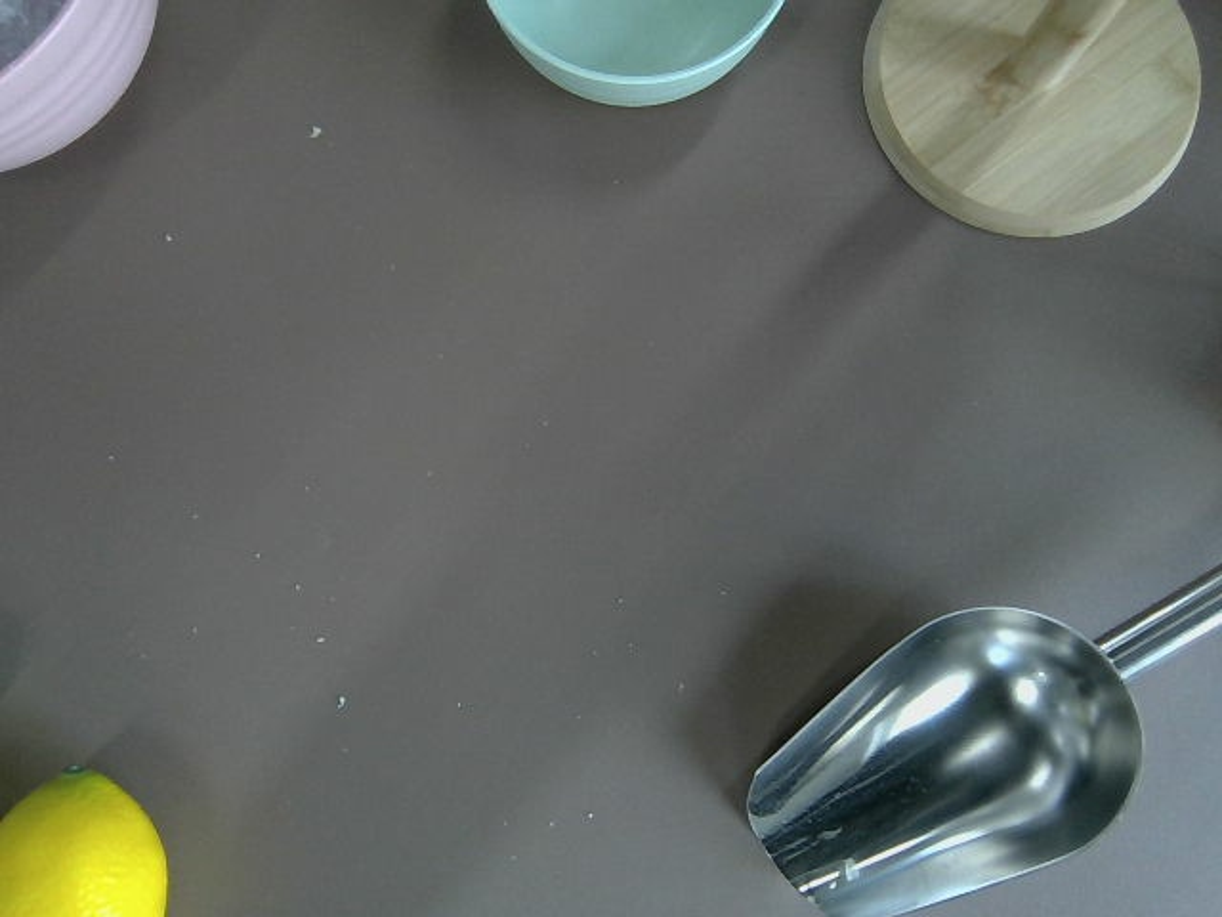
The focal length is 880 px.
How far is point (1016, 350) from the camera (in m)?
0.389
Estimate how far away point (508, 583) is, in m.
0.377
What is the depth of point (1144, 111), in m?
0.391
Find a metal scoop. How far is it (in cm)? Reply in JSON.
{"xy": [978, 755], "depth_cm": 34.6}
